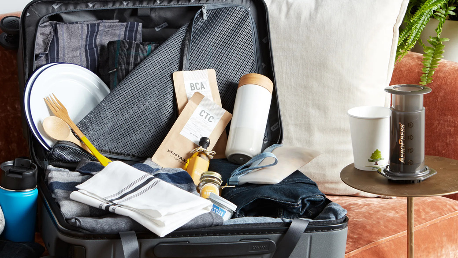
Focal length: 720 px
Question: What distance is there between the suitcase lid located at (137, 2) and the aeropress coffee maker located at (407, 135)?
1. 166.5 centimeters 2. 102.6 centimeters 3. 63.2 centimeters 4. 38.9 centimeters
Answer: 3

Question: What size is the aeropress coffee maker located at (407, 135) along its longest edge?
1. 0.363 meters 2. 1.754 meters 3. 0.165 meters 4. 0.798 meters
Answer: 3

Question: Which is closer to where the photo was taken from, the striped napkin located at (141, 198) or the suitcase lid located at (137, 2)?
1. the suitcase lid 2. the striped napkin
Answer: 2

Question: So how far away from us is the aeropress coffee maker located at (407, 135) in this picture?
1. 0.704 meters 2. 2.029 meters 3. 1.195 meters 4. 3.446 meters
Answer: 3

